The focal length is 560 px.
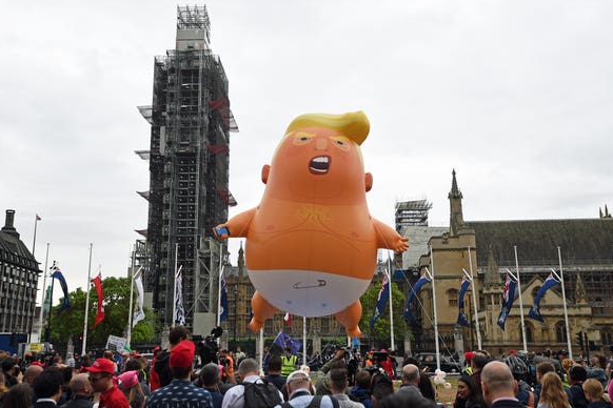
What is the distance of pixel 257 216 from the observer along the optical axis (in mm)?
13734

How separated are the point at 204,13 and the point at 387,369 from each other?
248ft

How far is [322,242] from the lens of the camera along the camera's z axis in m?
12.5

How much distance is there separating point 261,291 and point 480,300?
5836cm

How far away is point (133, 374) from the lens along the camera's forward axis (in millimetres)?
7023

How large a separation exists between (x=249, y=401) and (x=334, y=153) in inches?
302

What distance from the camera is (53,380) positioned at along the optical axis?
568 cm

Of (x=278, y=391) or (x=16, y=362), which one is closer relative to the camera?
(x=278, y=391)

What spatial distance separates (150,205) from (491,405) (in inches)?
2859

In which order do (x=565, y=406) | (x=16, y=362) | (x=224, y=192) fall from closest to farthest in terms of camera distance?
(x=565, y=406), (x=16, y=362), (x=224, y=192)

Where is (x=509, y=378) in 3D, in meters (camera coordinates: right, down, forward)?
(1.61, 1.38, 4.43)

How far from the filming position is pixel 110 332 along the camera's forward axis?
60.2 m

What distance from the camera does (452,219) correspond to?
70063 mm

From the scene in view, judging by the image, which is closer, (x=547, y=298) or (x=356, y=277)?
(x=356, y=277)

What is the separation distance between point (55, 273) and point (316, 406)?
28971mm

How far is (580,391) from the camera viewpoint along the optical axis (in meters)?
8.24

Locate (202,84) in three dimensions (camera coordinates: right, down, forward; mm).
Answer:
(-13280, -15299, 71374)

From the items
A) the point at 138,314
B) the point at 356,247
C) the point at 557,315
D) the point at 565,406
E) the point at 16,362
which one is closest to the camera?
the point at 565,406

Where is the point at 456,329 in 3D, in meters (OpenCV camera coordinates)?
(14.71, 12.33, 54.66)

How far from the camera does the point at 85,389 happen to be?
253 inches

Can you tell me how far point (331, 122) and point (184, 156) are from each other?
58.3m

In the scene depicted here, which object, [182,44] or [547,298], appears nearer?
[547,298]

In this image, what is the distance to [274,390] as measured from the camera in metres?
6.50
